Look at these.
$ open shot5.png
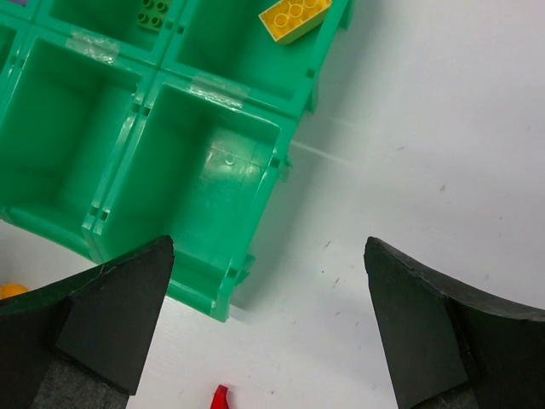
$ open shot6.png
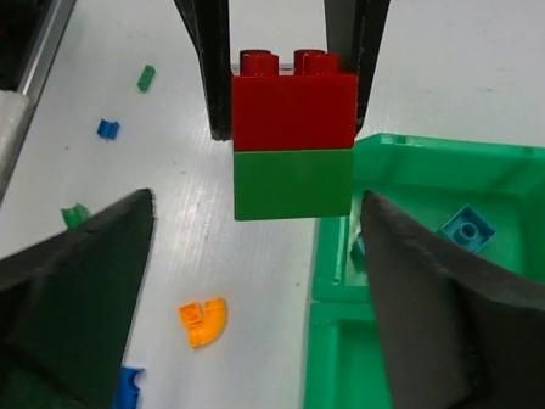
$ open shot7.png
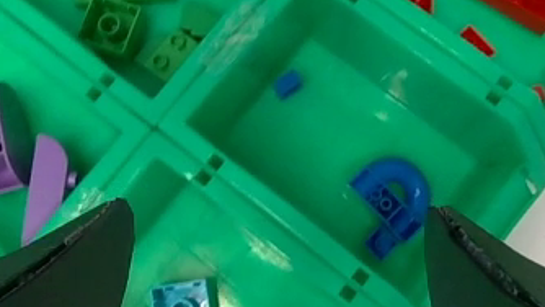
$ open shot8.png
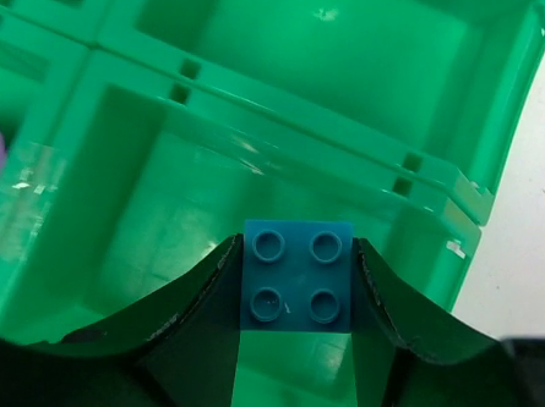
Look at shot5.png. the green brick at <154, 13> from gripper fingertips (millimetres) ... 311
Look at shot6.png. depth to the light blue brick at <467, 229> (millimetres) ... 382
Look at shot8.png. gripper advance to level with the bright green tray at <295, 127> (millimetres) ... 49
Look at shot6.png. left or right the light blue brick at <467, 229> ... right
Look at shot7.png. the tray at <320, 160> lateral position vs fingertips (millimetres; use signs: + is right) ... 16
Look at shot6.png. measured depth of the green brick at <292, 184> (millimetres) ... 126
